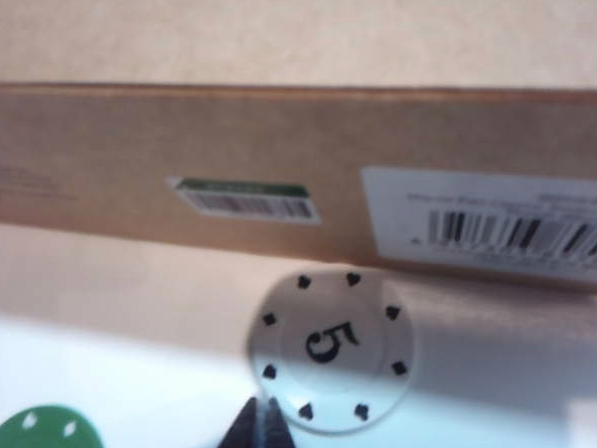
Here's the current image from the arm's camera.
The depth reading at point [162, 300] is 12.3 cm.
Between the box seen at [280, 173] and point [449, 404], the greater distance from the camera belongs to point [449, 404].
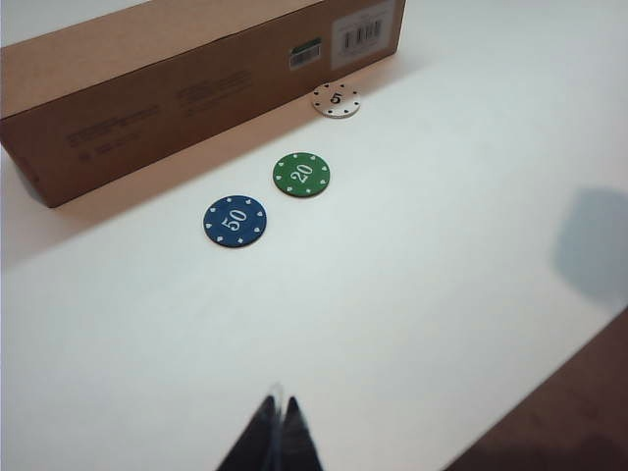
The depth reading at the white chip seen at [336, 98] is 34.1 cm.
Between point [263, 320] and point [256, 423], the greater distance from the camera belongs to point [263, 320].
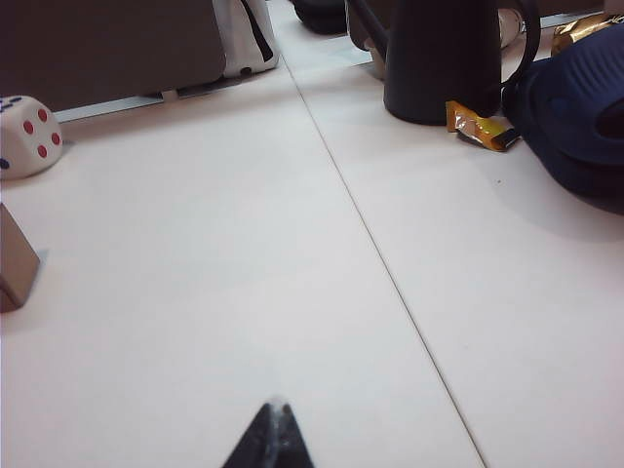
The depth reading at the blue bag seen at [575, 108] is 36.2 cm.
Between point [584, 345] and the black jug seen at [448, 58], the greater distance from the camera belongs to the black jug seen at [448, 58].
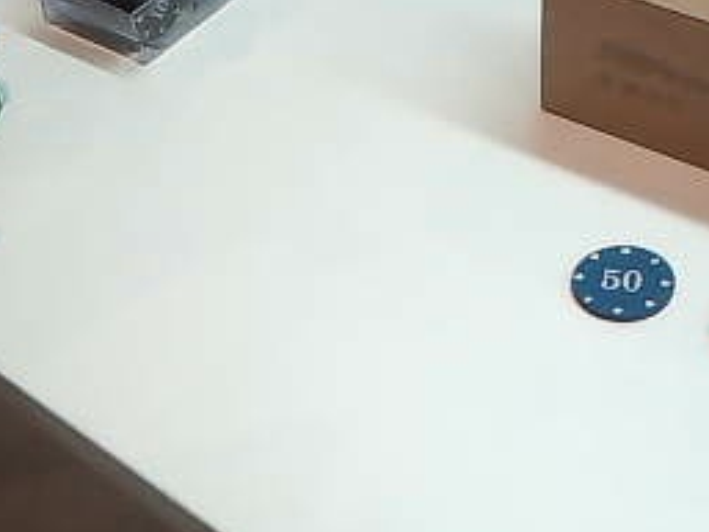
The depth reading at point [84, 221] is 54.4 cm.
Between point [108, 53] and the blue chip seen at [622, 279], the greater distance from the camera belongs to point [108, 53].
